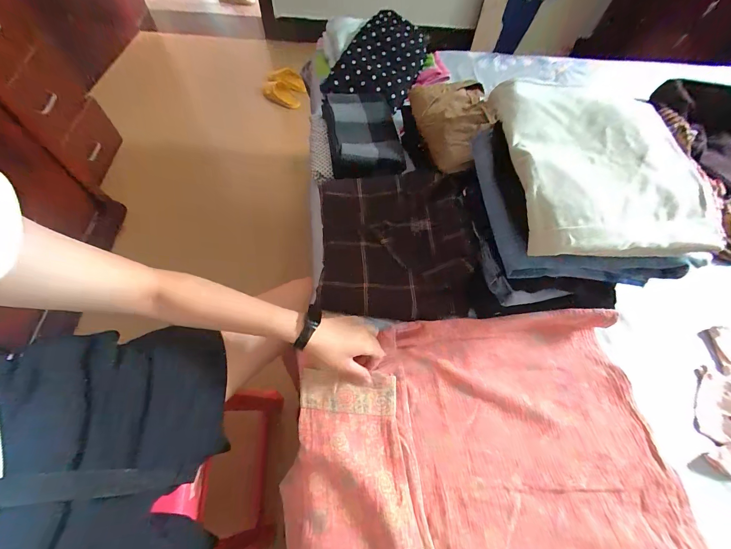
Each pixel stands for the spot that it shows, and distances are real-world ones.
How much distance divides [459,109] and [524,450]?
593mm

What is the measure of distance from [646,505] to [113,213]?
58.40 inches

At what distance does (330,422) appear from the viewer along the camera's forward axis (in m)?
0.425

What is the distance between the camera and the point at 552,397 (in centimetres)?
47.5

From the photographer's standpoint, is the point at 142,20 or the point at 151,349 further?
the point at 142,20

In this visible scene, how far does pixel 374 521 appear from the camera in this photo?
368 mm

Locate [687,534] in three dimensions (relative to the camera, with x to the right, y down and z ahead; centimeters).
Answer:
(41.5, 33.6, 40.0)

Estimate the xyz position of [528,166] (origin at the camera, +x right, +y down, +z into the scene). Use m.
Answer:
(0.199, -0.133, 0.380)

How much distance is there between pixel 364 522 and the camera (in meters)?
0.371

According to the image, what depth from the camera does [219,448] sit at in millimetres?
463

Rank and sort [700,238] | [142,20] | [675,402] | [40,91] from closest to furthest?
1. [700,238]
2. [675,402]
3. [40,91]
4. [142,20]

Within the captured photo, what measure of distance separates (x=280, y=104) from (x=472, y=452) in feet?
5.440

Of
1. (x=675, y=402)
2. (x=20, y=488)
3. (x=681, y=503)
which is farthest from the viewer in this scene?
(x=675, y=402)

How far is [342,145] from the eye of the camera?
2.035 feet

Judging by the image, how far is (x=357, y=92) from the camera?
2.382 ft

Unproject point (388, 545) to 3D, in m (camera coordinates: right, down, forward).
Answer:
(0.026, 0.313, 0.358)

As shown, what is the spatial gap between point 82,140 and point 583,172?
1.539 metres

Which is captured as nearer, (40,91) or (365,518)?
(365,518)

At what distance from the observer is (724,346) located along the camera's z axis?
0.531m

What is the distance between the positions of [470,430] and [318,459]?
0.706 ft

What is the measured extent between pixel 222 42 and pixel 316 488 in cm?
197.0

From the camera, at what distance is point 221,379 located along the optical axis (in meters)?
0.476

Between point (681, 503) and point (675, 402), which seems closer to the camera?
point (681, 503)
